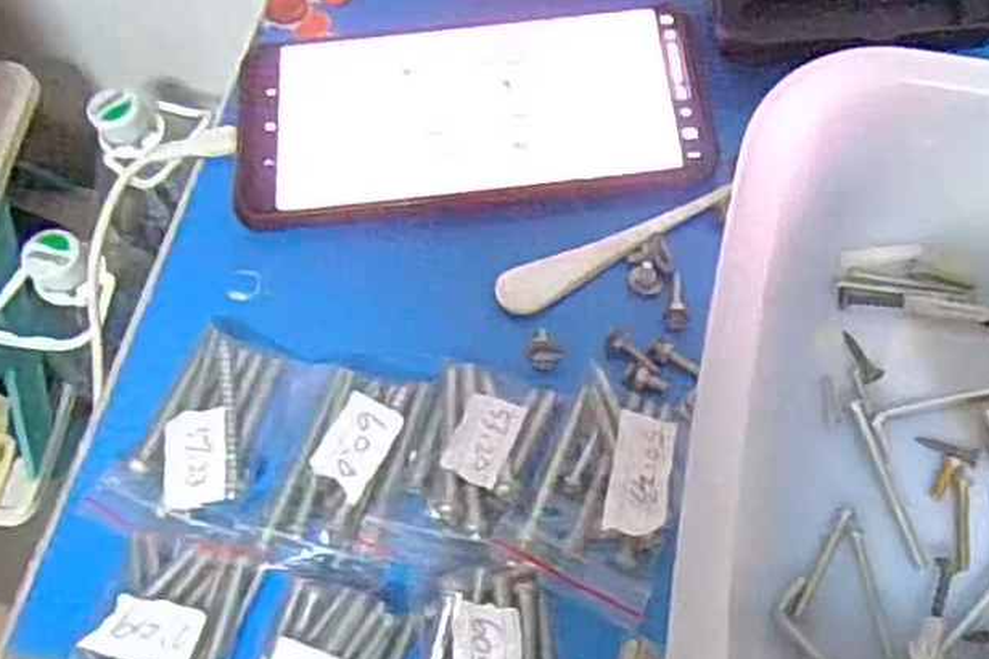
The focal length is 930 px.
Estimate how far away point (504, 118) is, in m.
0.328
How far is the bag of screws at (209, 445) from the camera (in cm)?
28.1
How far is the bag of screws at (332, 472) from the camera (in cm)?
28.2
